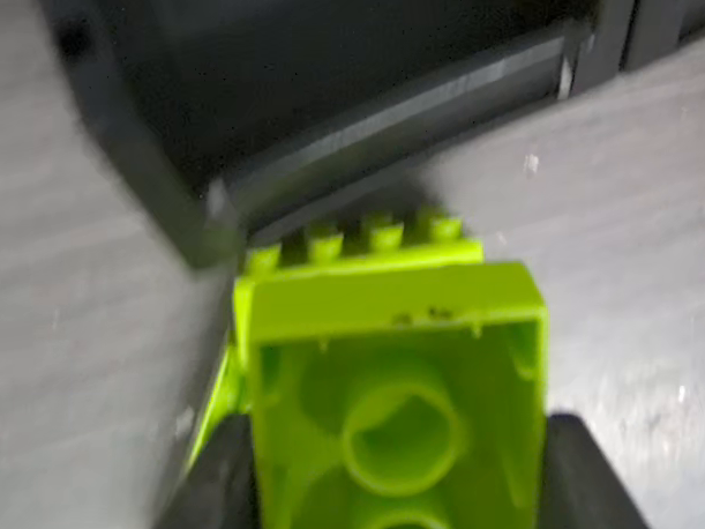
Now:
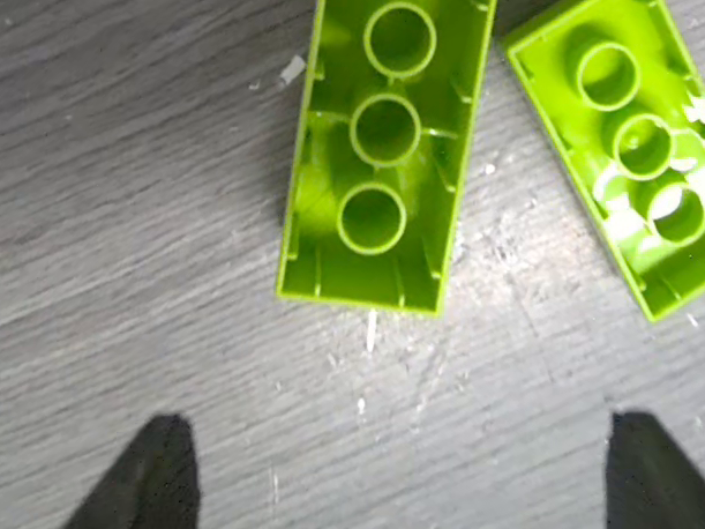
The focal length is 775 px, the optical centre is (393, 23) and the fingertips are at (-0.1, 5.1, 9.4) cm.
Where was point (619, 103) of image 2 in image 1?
[405, 490]
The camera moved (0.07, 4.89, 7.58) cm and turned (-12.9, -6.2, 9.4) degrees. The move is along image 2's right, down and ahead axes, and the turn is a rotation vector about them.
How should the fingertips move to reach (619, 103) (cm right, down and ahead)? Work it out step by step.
Match in image 1: (405, 490)
Lens distortion: small, but non-square pixels can throw off triangulation
Depth by eye ≈ 15.4 cm
Right of the camera = (x − centre x) × depth / focal length = (619 − 393) × 15.4 / 775 = 4.5 cm
Down from the camera = (y − centre y) × depth / focal length = (103 − 23) × 15.4 / 775 = 1.6 cm
From the fingertips = (right, down, depth) − fingertips = (4.5, 1.6, 15.4) − (-0.1, 5.1, 9.4) = (4.6, -3.5, 6.0) cm
If I closed now, would that point be between the fingertips? no
